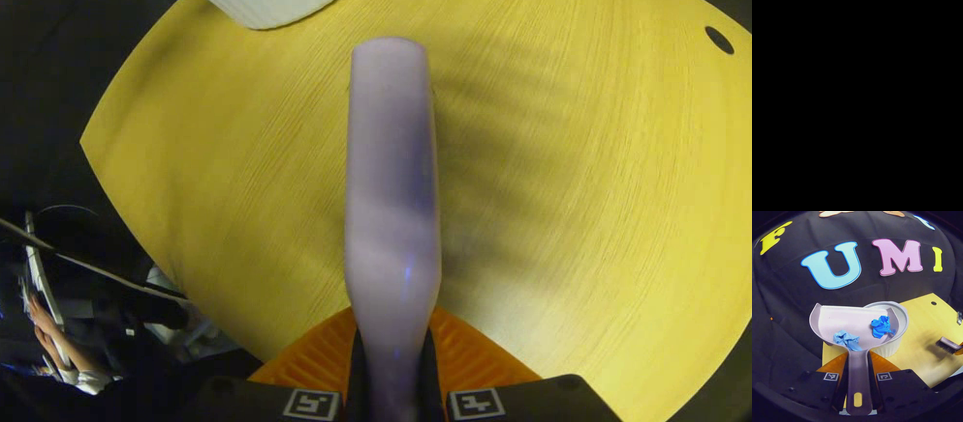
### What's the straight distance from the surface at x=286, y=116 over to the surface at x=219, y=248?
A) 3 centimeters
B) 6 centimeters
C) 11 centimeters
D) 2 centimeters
C

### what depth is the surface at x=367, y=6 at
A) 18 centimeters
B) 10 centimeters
A

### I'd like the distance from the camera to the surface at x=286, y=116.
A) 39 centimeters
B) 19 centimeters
B

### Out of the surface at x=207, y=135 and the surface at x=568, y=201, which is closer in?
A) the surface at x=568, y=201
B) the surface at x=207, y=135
A

